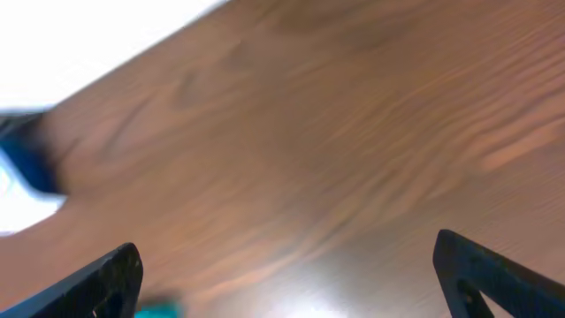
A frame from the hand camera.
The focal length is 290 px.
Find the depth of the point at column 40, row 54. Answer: Around 32 centimeters.
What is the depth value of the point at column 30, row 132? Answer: About 42 centimeters from the camera.
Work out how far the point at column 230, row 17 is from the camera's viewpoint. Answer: About 39 centimeters from the camera.
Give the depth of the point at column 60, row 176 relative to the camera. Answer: I'd say 41 centimeters.
